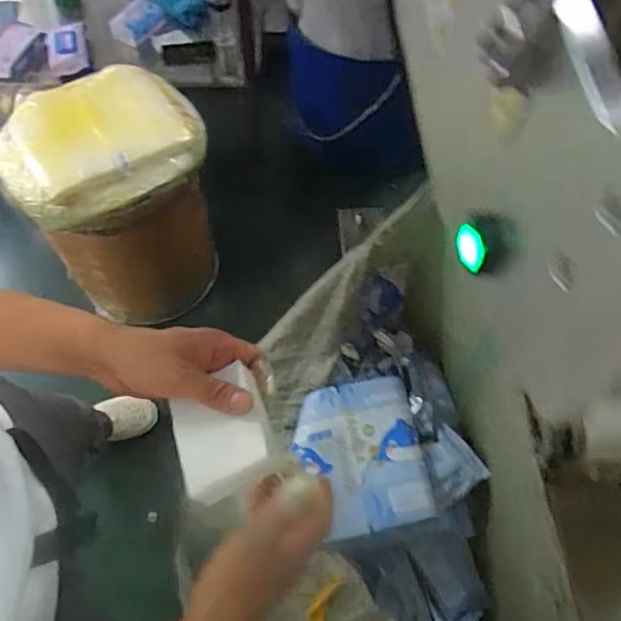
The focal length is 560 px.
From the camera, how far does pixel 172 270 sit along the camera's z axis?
143.1 cm

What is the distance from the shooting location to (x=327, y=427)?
0.740m

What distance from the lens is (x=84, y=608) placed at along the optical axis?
1.293 metres

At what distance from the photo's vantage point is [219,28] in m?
1.606

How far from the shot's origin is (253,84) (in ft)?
5.415

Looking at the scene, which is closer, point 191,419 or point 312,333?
point 191,419

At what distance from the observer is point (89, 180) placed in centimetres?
109.3

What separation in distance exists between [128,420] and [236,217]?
68.4 cm

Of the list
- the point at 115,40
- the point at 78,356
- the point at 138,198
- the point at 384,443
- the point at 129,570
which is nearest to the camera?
the point at 78,356

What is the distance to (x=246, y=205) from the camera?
5.655 feet

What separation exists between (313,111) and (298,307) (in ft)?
3.471

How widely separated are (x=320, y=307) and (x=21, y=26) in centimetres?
138.2

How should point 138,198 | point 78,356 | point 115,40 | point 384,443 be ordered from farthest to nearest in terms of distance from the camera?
point 115,40, point 138,198, point 384,443, point 78,356

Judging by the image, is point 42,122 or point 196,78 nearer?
point 42,122

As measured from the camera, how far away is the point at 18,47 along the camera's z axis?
1.541m

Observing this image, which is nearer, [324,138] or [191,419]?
[191,419]

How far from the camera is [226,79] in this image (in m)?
1.608

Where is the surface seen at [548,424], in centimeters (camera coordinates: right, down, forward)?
(24.7, 11.8, 57.6)

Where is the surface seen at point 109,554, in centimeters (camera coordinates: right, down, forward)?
(-48.4, 58.8, 134.4)

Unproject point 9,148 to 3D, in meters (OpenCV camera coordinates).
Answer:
(-0.601, -0.324, 1.113)

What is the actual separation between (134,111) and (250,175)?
2.057 feet

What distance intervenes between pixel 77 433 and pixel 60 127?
2.179ft

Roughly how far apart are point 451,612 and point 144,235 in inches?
40.73
